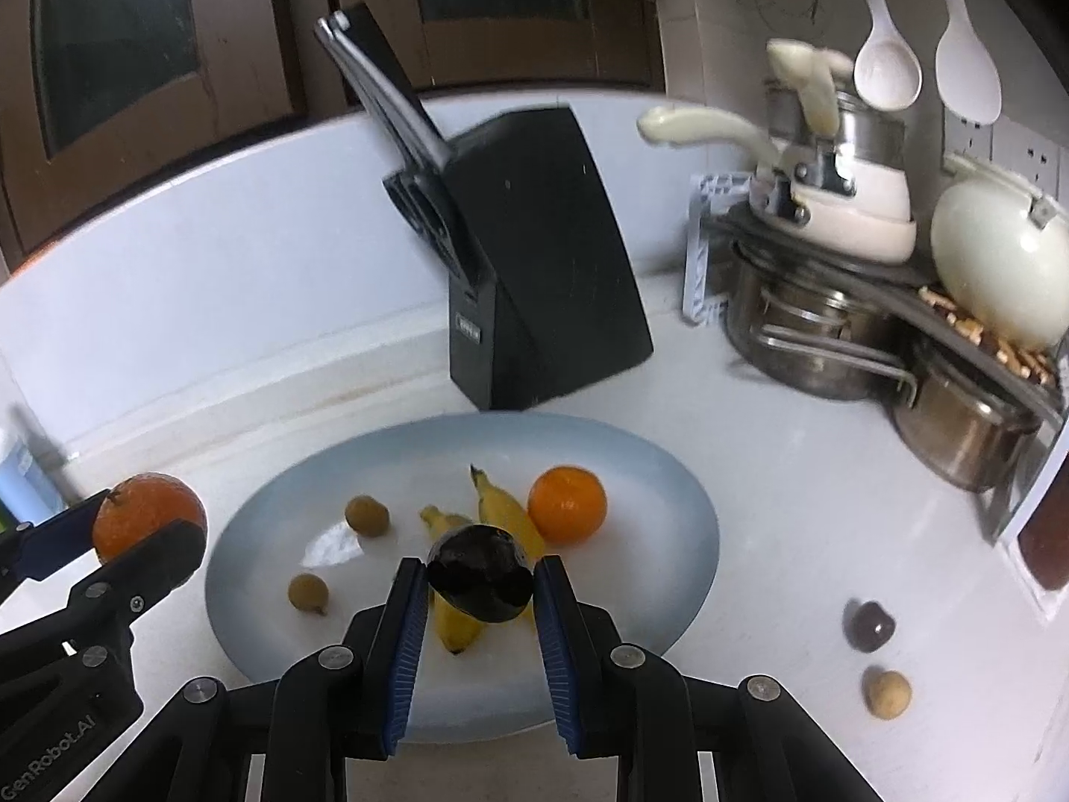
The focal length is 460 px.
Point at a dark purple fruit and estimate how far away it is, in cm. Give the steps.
Location: (480, 583)
Edge pixels: (444, 535), (521, 612)
Apparent span = sqrt((521 - 444)**2 + (612 - 535)**2) = 109 px
Real span ~ 2.9 cm
Depth = focal length * real span / apparent span = 460 * 2.9 / 109 = 12.2 cm
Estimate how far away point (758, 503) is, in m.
0.268
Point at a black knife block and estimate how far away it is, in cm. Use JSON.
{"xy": [540, 265], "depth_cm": 29.8}
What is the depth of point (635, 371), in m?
0.401
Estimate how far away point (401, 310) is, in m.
0.406
